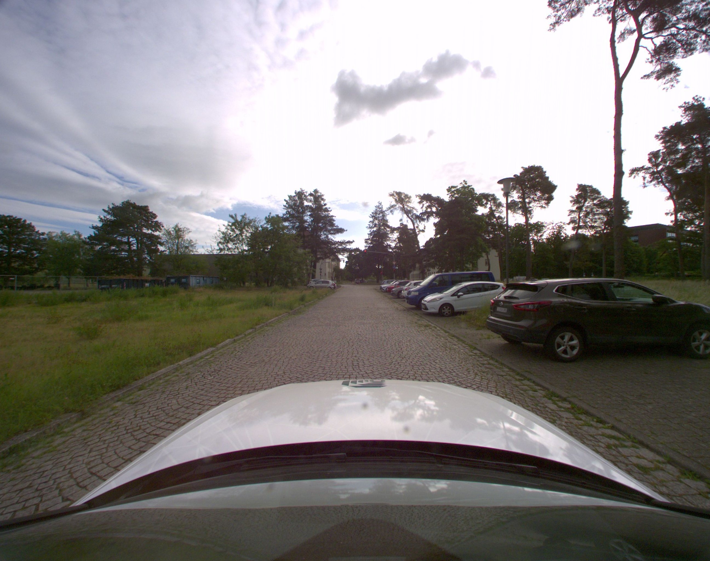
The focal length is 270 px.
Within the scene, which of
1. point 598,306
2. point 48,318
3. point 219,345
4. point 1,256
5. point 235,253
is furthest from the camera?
point 1,256

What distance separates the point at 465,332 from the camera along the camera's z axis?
7965 millimetres

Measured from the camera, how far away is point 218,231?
116ft

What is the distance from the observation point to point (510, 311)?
5525 mm

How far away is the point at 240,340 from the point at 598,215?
77330mm

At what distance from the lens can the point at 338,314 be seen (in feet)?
37.6

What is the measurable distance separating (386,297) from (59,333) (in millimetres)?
19837

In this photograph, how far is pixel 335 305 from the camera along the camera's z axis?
51.3 feet

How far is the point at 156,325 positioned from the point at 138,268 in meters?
61.2

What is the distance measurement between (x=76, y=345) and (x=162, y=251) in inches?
2733

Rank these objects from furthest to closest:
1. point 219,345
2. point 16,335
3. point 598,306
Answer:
point 16,335, point 219,345, point 598,306

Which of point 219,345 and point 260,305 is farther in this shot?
point 260,305

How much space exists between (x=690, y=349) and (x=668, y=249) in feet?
349

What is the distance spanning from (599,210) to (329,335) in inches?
2769

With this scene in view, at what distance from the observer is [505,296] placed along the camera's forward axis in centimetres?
584

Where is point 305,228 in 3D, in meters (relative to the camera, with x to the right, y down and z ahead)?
(-11.04, -9.99, 53.23)

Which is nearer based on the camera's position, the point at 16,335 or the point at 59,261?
the point at 16,335

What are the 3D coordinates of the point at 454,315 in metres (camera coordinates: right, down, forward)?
(4.11, 1.57, 11.51)

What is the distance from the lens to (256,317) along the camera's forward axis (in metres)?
10.2

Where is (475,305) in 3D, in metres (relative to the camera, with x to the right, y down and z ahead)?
(5.01, 1.16, 11.55)

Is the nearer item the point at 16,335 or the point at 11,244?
the point at 16,335

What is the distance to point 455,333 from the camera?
783 centimetres

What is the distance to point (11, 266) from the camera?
61.9 m
